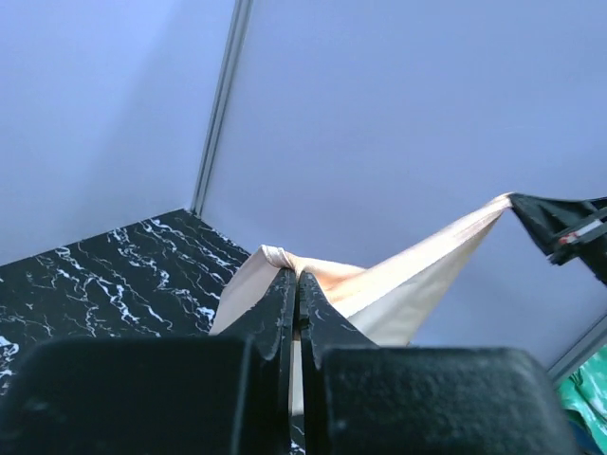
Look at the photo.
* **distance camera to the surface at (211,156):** 108.5 cm
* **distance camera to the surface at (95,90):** 71.1 cm
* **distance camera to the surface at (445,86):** 74.8 cm
